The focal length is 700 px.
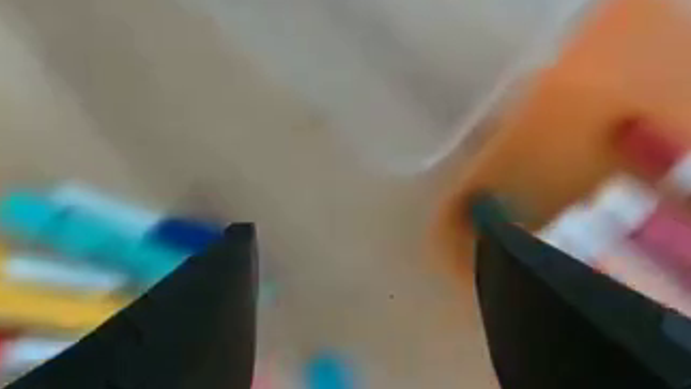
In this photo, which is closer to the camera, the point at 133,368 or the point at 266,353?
the point at 133,368

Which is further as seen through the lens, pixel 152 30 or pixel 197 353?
pixel 152 30

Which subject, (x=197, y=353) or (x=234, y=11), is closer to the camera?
(x=197, y=353)

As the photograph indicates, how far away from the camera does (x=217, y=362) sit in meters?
0.075

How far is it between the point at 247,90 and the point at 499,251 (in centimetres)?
22.8

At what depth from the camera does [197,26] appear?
315 millimetres

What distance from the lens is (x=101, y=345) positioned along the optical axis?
6.7 cm

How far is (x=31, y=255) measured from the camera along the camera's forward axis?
29.8 cm

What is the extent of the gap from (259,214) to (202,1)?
4.08 inches

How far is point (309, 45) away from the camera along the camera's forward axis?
1.023ft

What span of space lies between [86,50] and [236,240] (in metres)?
0.253

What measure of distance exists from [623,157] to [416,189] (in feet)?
0.292

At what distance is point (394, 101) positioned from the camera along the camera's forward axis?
0.307 metres

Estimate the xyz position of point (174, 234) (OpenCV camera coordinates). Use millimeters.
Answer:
(-74, 17, 297)

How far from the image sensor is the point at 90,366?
6.3 cm

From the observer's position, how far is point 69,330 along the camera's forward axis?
0.293 meters

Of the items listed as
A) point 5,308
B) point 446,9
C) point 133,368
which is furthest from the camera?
point 446,9

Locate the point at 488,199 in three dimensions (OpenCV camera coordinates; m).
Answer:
(0.061, 0.002, 0.301)

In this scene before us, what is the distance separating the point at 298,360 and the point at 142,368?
9.44 inches

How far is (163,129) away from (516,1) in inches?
6.66

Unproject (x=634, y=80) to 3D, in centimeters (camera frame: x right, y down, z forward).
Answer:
(12.5, -5.0, 30.5)

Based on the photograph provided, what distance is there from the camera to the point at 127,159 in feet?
1.012

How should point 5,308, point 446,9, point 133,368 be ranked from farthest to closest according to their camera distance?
point 446,9, point 5,308, point 133,368
